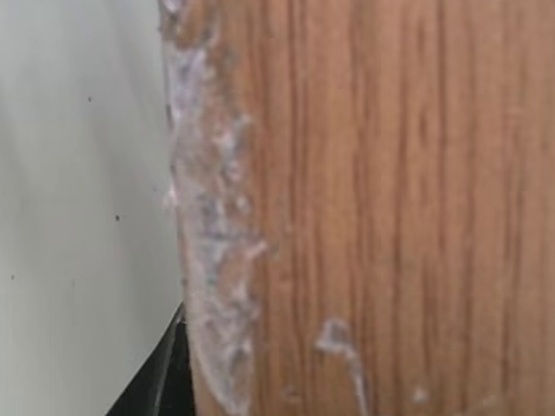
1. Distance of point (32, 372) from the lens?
Point (32, 372) sits about 0.173m away.
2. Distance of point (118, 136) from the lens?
Point (118, 136) sits about 0.248m away.
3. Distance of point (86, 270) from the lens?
Point (86, 270) sits about 0.208m away.
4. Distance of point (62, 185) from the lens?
Point (62, 185) sits about 0.204m away.
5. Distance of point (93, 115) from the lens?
Point (93, 115) sits about 0.232m away.
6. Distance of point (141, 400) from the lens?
Point (141, 400) sits about 0.072m away.
